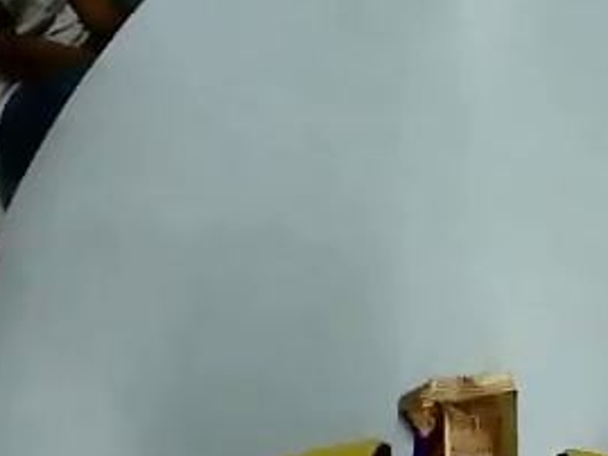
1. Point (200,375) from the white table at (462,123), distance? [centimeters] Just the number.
17.5
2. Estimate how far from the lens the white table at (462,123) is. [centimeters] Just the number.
23.3
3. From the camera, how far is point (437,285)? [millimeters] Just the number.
184
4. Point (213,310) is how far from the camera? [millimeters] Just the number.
197
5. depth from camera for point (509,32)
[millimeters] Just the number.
279
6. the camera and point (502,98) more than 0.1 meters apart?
yes
